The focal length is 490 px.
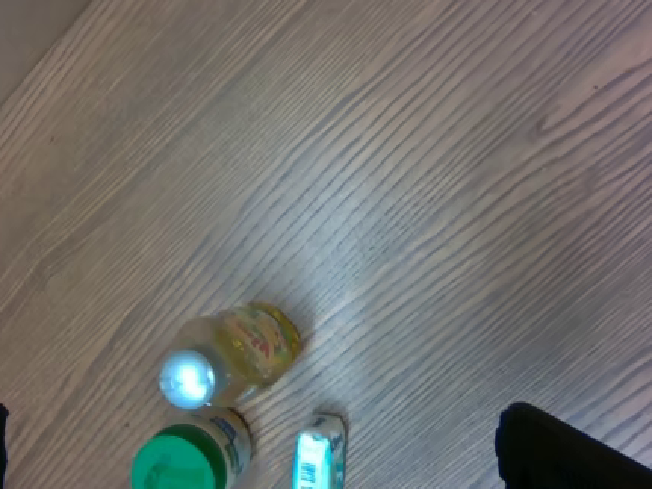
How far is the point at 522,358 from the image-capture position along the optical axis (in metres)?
0.379

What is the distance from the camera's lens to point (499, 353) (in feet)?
1.252

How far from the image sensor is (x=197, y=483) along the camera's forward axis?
326mm

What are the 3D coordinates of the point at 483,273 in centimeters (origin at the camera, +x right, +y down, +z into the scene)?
(11.6, 2.2, 38.5)

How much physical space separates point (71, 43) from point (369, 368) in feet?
1.336

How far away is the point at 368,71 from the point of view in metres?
0.404

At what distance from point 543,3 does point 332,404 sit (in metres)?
0.346

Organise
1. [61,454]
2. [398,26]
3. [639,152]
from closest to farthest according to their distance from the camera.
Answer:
[639,152] < [398,26] < [61,454]

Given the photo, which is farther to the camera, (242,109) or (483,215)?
(242,109)

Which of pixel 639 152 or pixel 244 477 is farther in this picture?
pixel 244 477

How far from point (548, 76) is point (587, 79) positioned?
0.026 metres

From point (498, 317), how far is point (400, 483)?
14.9 cm

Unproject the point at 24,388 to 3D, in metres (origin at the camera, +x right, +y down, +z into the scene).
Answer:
(-0.292, 0.140, 0.442)

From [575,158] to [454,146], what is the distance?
8.4 centimetres

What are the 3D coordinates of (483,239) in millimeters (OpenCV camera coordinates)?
(116, -3, 386)

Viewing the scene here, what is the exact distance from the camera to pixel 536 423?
3.49 inches

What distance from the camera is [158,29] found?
17.03 inches

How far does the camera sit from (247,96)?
41.8 centimetres

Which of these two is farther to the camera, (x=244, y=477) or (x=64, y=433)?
(x=64, y=433)

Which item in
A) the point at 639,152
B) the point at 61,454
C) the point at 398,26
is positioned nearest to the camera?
the point at 639,152

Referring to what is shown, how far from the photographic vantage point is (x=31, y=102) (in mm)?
451

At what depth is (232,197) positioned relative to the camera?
417 millimetres

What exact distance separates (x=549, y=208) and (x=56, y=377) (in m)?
0.448
